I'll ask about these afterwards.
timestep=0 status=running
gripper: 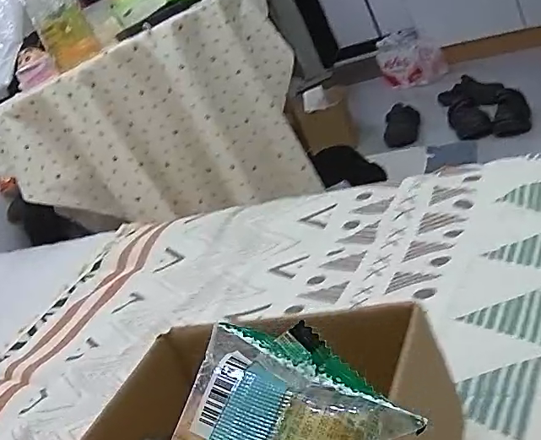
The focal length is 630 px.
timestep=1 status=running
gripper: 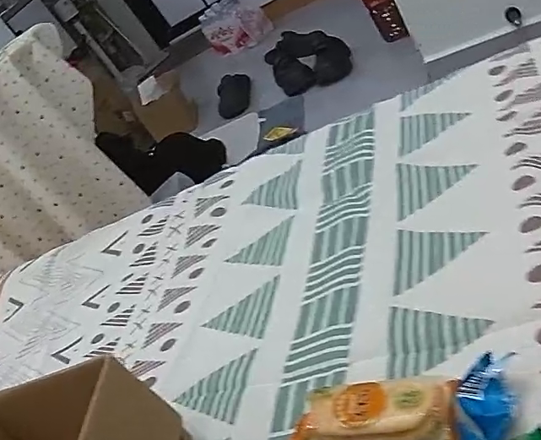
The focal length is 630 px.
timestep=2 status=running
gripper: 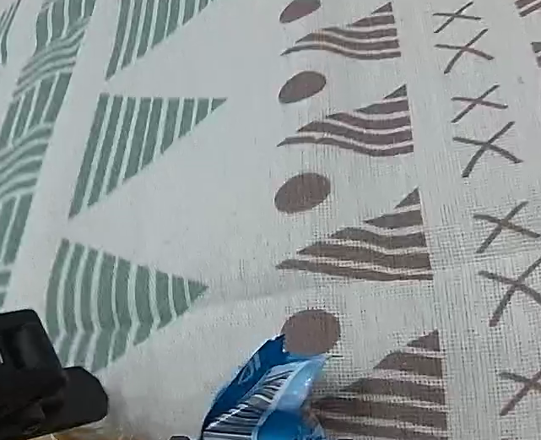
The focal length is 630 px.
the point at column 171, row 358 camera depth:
18.9 centimetres
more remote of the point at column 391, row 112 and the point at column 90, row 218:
the point at column 90, row 218
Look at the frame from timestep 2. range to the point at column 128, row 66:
29.2 centimetres
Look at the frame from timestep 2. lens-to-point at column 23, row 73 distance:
35.0 centimetres
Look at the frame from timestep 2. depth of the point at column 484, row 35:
20.1 centimetres
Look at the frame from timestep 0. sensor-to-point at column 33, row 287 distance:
85.6 centimetres
